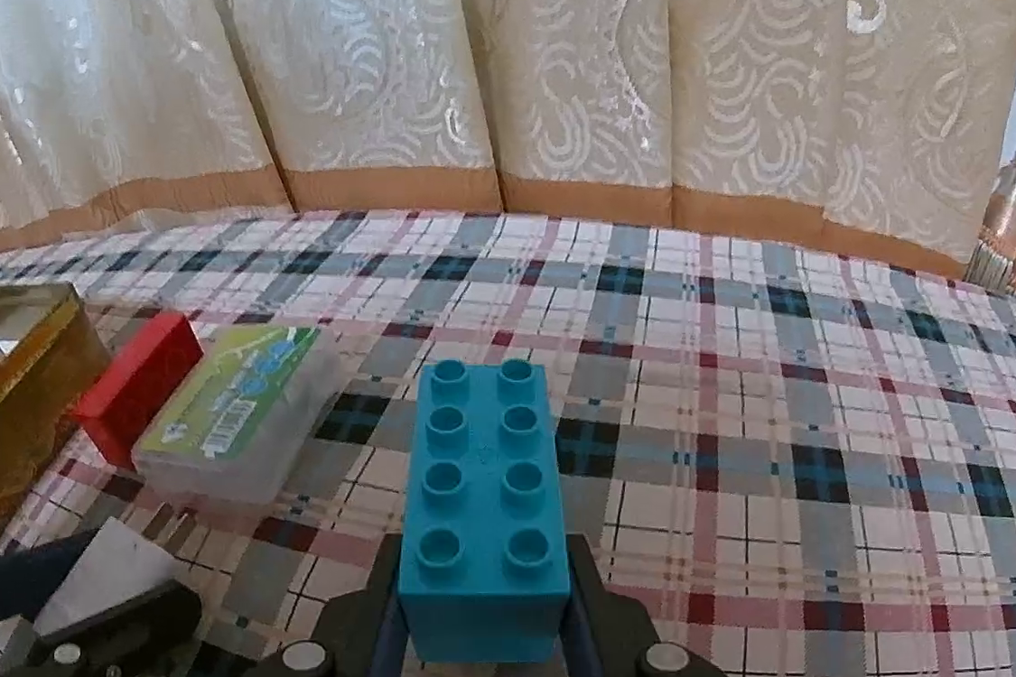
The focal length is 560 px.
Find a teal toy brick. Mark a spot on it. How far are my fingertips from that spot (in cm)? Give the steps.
Where the fingertips would meet: pixel (483, 560), depth ≈ 12.9 cm
Teal toy brick: pixel (485, 558), depth ≈ 9.9 cm
Forward = object depth - fingertip depth = 9.9 - 12.9 = -3.0 cm
Right of the fingertips ≈ 0.0 cm
Down from the fingertips ≈ -0.9 cm
Straight-line distance = √(forward² + right² + down²) = √((-3.0)² + 0.0² + (-0.9)²) = 3.1 cm
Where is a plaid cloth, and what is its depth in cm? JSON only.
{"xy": [871, 477], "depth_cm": 16.0}
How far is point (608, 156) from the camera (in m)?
0.270
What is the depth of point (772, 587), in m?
0.138
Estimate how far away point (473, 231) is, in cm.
29.8
